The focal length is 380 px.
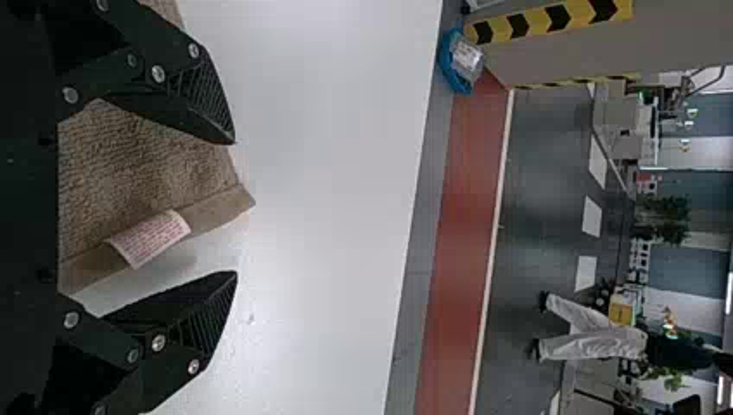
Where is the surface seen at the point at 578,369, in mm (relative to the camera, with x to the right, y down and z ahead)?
(3060, 2426, 5527)

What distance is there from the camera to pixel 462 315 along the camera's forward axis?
97.19 inches

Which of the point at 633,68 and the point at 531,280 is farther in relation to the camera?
the point at 531,280

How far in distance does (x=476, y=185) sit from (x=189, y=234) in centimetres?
240.9

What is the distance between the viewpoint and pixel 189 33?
0.186 metres

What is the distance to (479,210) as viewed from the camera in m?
2.557

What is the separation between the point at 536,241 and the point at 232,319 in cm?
393.1

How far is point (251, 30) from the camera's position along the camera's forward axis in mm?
212

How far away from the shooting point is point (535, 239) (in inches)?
145.70

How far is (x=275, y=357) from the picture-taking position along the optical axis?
0.813 feet

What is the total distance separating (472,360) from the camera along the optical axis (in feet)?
8.769

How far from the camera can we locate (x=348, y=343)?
30.1 cm

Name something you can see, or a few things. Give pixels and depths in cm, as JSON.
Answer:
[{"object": "white label", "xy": [149, 237], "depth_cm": 17.9}]

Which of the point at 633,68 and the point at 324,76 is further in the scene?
the point at 633,68

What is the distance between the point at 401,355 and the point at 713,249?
13486mm

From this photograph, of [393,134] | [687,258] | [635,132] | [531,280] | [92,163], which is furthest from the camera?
[687,258]

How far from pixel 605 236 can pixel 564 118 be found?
184.98 inches

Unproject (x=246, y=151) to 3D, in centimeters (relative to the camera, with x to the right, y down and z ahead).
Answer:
(-7.3, -3.2, 21.9)
